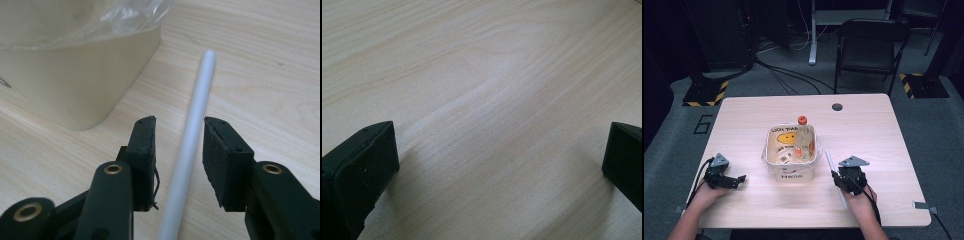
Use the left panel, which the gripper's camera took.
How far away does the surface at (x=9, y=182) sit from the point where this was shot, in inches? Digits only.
6.1
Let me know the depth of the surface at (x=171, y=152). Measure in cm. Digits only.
16.3
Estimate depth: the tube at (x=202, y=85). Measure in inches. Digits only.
7.3
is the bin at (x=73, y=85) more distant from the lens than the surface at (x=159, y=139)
No
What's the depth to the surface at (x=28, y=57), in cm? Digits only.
10.4
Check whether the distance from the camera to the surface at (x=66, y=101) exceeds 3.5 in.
Yes
